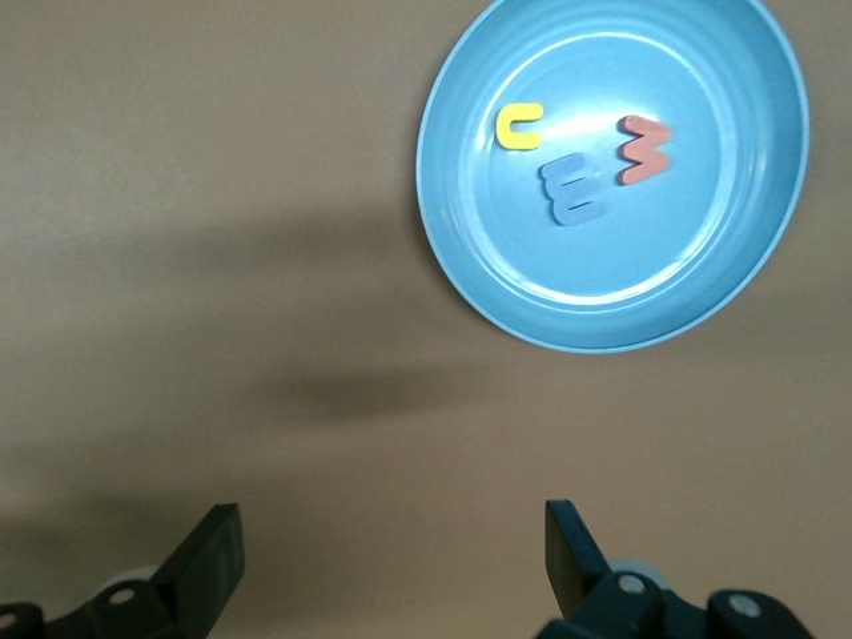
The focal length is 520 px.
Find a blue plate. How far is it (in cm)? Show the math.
Pixel: (614, 145)
Edges: (417, 176), (803, 176)
Size in pixels = 803 − 417 = 386 px
Actual size ≈ 19.6 cm
Distance = focal length × actual size ÷ size in pixels = 520 × 19.6 ÷ 386 = 26.4 cm
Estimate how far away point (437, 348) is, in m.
0.317
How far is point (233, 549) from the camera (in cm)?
14.3
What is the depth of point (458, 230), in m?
0.282
